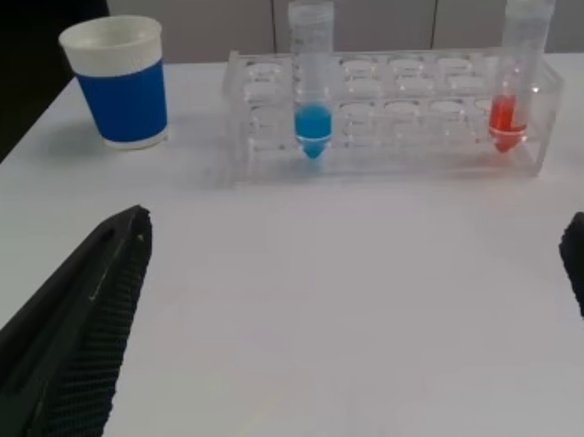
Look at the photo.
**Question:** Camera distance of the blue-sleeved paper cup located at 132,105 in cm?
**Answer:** 43.6 cm.

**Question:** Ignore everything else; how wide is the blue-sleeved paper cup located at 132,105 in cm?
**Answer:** 6.3 cm.

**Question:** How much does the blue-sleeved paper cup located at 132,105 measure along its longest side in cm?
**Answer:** 10.8 cm.

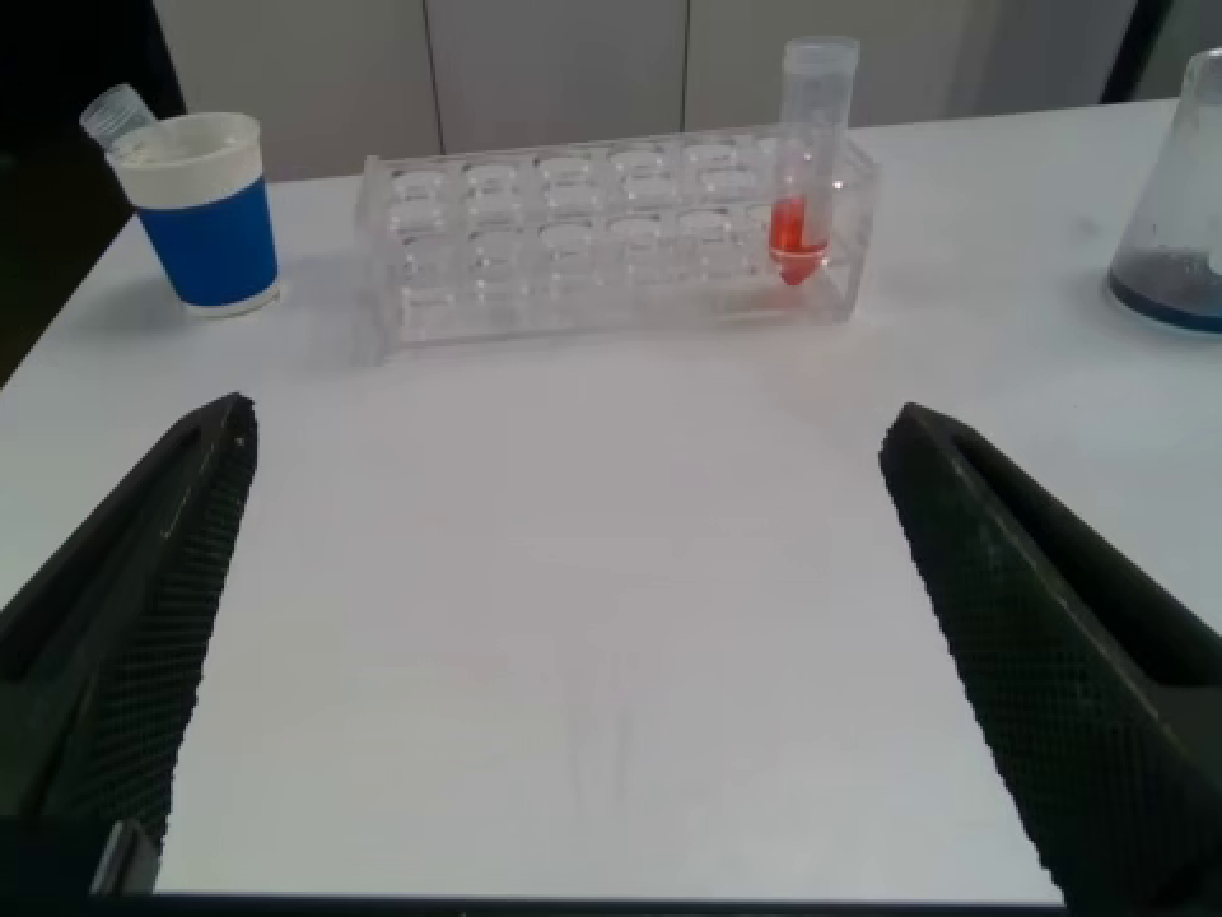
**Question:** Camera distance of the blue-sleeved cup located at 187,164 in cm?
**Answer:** 39.9 cm.

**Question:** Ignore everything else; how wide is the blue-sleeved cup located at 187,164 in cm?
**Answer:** 6.3 cm.

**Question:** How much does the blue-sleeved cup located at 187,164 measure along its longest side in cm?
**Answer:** 10.9 cm.

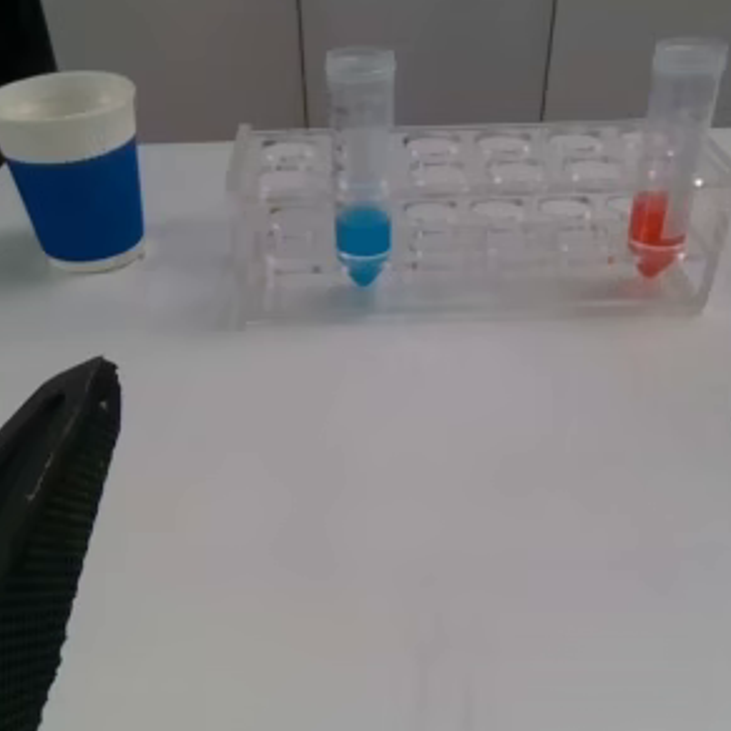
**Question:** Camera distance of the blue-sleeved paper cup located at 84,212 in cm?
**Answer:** 43.6 cm.

